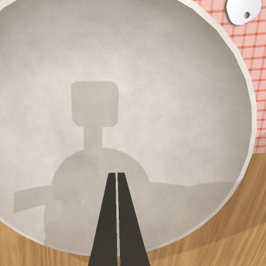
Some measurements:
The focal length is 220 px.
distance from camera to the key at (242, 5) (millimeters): 157
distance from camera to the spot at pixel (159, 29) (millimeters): 139
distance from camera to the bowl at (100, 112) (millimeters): 179
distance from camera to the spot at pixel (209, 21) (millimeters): 117
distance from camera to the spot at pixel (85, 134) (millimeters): 186
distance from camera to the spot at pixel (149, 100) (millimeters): 178
